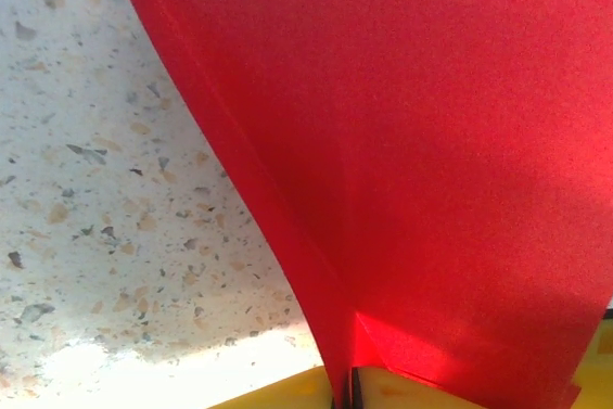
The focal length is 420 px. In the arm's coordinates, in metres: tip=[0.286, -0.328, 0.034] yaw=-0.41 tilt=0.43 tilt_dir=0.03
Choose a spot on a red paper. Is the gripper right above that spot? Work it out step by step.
Red paper: pixel (451, 166)
Where the gripper would land: (348, 385)
Offset right in the image ≈ 0.021 m
Offset up in the image ≈ 0.047 m
Image right, in the arm's axes = (cos(yaw), sin(yaw)) = (cos(-0.41), sin(-0.41)) = (0.917, -0.399)
Image up, in the arm's axes = (-sin(yaw), cos(yaw)) = (0.399, 0.917)
Move = offset right × image right + offset up × image up = 0.021 × (0.917, -0.399) + 0.047 × (0.399, 0.917) = (0.038, 0.035) m
New position = tip + move = (0.286, -0.328) + (0.038, 0.035) = (0.324, -0.293) m
Length of the move = √(0.038² + 0.035²) = 0.052 m
Lined up (within 0.02 m)? 0.052 ≥ 0.02, so no
